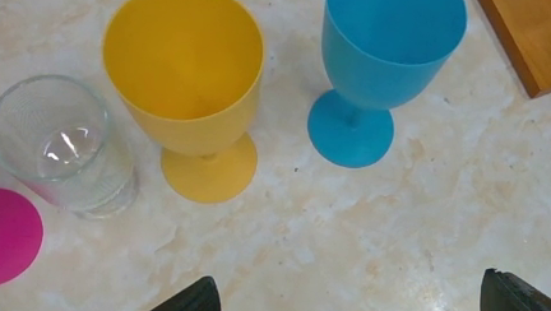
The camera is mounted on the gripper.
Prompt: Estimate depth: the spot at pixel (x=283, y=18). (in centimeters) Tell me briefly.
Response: 51.2 centimetres from the camera.

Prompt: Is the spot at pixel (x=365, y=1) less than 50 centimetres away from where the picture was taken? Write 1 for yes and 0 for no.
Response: 1

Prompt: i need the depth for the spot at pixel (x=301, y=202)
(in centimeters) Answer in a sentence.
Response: It's 45.1 centimetres away.

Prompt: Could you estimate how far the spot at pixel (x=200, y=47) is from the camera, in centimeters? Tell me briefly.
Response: 36.1 centimetres from the camera.

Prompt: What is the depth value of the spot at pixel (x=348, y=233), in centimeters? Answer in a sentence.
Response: It's about 44.1 centimetres away.

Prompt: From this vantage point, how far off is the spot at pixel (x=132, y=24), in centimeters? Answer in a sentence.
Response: I'd estimate 32.2 centimetres.

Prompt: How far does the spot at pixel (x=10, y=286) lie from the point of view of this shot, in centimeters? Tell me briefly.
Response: Estimated at 42.2 centimetres.

